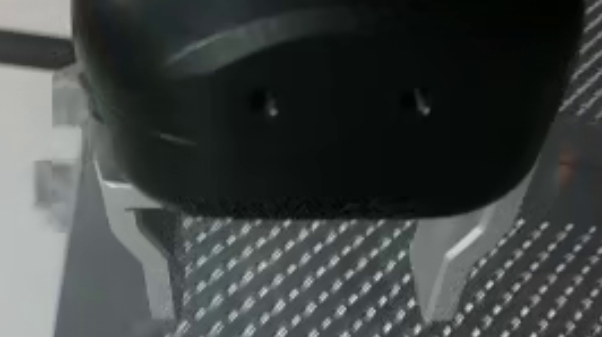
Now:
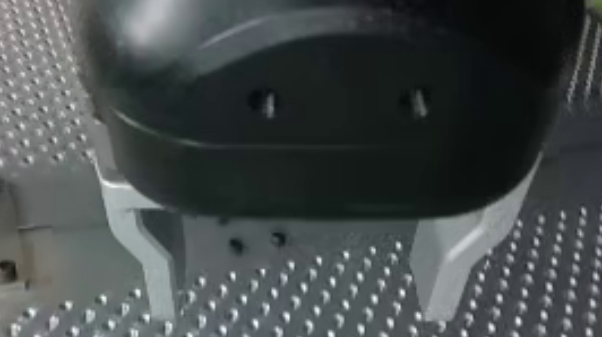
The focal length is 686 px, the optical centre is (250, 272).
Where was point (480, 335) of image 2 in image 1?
out of view
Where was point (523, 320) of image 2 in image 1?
out of view
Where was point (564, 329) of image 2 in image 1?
out of view
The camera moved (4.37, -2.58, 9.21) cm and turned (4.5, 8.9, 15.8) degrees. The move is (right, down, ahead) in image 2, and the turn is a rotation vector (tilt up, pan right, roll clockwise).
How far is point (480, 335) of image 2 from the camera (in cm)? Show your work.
Match in image 1: out of view, so can't triangulate
Depth ≈ 41.5 cm
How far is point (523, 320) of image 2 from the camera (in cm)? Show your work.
Match in image 1: out of view, so can't triangulate
Depth ≈ 42.8 cm
